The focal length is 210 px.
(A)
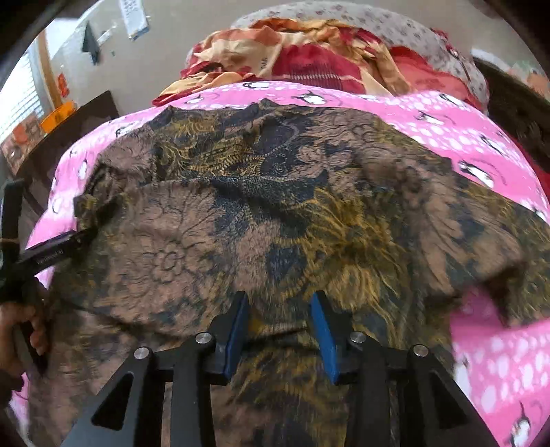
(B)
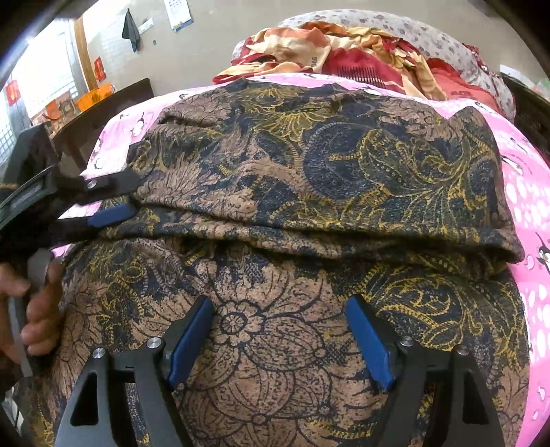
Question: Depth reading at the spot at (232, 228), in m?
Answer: about 0.123 m

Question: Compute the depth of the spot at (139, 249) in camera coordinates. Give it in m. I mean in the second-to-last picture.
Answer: about 0.147 m

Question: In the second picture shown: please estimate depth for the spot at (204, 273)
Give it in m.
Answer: about 0.120 m

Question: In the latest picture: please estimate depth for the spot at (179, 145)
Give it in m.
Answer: about 0.199 m

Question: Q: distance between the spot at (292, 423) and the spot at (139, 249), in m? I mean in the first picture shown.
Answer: about 0.162 m

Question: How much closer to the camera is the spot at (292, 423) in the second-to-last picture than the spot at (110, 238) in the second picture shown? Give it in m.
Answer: 0.086 m

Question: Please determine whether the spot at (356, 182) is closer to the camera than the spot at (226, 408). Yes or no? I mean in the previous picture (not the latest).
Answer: no

